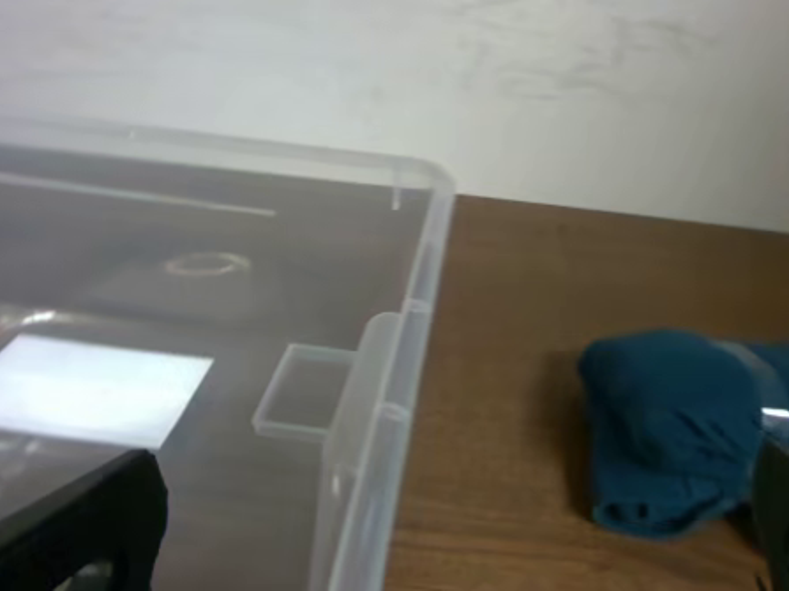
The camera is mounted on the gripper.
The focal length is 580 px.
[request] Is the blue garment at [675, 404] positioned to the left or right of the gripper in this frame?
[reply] Right
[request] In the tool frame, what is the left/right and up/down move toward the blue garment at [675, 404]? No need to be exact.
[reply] Right by 11 centimetres; down by 9 centimetres
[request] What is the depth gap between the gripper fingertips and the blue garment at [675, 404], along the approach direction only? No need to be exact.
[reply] About 14 centimetres
